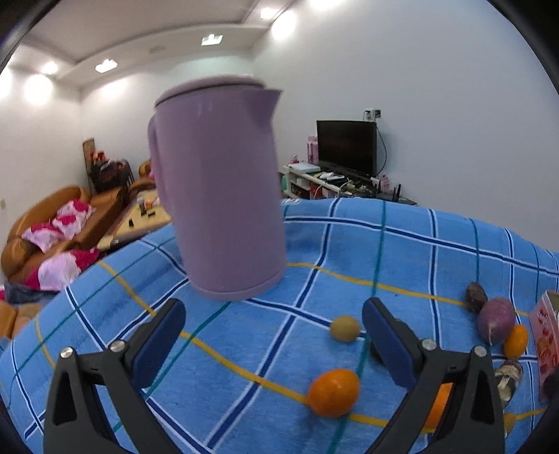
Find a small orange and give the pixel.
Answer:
[515,341]

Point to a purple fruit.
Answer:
(495, 320)

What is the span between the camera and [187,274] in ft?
0.834

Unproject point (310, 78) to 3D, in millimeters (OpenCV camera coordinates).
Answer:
(436, -1866, 1938)

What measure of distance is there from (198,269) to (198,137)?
13.8 centimetres

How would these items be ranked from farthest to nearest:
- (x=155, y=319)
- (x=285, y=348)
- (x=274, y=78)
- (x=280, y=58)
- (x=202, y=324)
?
1. (x=274, y=78)
2. (x=280, y=58)
3. (x=202, y=324)
4. (x=285, y=348)
5. (x=155, y=319)

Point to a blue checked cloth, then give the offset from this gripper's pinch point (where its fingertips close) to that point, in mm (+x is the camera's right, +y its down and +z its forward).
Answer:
(244, 349), offset (-26, 65, 43)

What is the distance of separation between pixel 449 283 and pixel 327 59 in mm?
2362

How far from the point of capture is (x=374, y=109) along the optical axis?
4.414 feet

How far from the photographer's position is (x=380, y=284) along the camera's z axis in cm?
23.0

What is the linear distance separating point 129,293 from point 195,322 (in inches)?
4.19

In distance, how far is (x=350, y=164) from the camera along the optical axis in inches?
66.68

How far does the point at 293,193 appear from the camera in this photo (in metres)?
2.430

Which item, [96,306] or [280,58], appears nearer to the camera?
[96,306]

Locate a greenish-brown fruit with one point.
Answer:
[345, 328]

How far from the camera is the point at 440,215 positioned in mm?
244

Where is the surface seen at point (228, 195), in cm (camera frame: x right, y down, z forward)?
(-4.0, -3.9, 18.5)

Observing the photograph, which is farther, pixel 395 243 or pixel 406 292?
pixel 395 243

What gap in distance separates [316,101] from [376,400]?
8.441 ft

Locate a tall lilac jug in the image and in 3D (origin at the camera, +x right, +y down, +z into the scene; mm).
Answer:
(219, 188), at (-47, -44, 180)

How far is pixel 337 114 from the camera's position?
179.7cm

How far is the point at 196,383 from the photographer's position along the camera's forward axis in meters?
0.140
